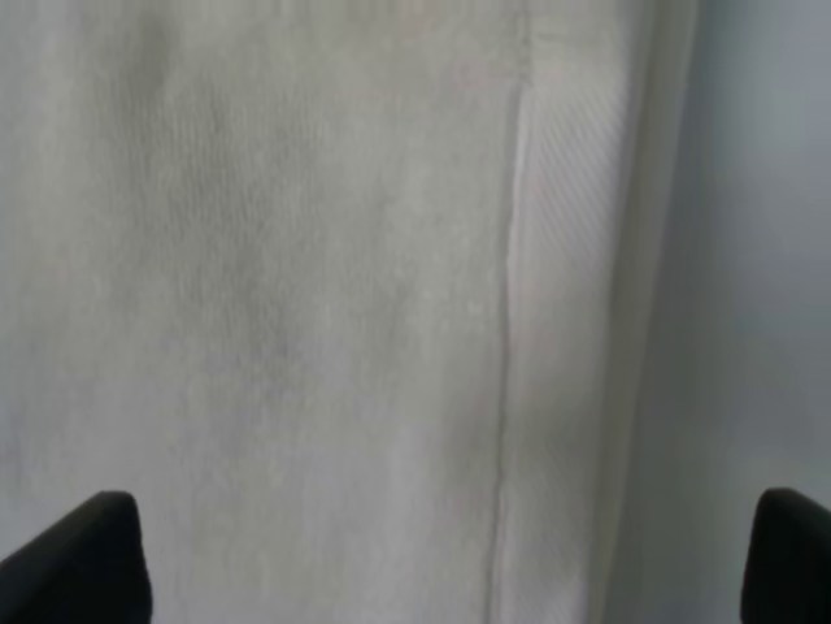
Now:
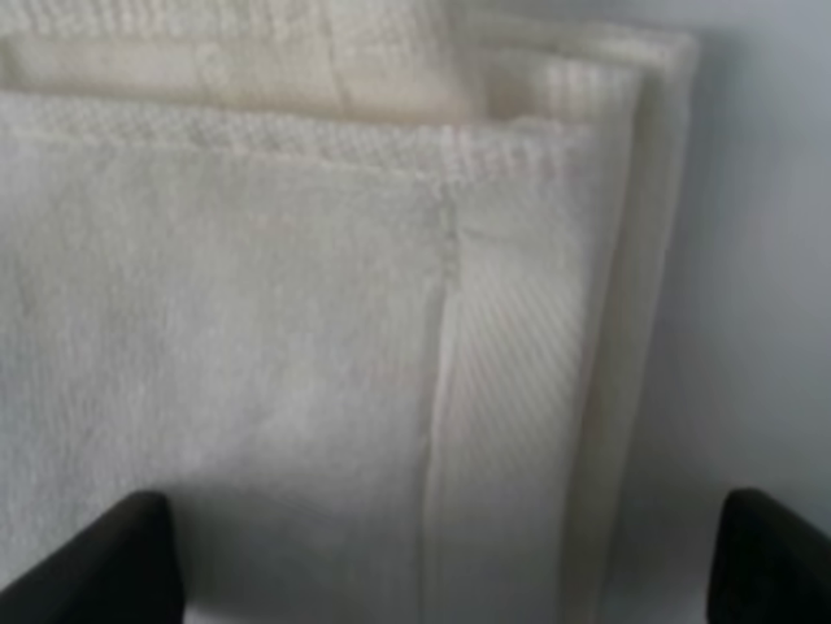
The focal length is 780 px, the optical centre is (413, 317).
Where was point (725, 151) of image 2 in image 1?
out of view
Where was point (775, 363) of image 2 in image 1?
[777, 149]
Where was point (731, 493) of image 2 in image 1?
on the gripper
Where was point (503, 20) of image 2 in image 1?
out of view
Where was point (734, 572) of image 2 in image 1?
on the gripper
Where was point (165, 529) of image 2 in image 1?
on the gripper
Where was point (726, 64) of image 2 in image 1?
out of view
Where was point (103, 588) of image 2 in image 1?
on the gripper
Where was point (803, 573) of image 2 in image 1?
on the gripper
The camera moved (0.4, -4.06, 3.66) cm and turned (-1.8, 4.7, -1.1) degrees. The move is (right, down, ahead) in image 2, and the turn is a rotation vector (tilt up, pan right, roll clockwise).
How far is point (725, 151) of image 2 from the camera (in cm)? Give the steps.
Match in image 1: out of view, so can't triangulate
Depth by eye ≈ 10.3 cm
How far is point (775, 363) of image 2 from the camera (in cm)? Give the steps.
Match in image 1: (777, 149)
Lens distortion: small
Without the rotation = (777, 149) rotated by (1.8, -4.7, 1.1) degrees = (707, 136)
Shift in y = 136 - 363 = -227 px
Pixels from centre = 136 - 317 = -181 px
Depth = (focal length * move down - pixels from centre * move ahead) / shift = (780 * (-4.06) - (-181) * 3.66) / (-227) = (-3166.8 - (-662.46)) / (-227) = -2504.34 / (-227) = 11.0 cm
